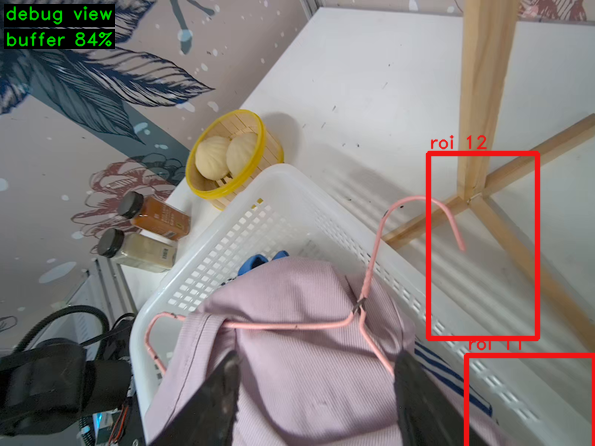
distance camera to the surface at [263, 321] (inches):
8.6
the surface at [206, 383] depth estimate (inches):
3.1
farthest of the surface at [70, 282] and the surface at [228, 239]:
surface at [70, 282]
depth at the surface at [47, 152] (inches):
19.0
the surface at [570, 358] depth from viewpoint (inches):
7.7
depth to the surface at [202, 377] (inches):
8.2
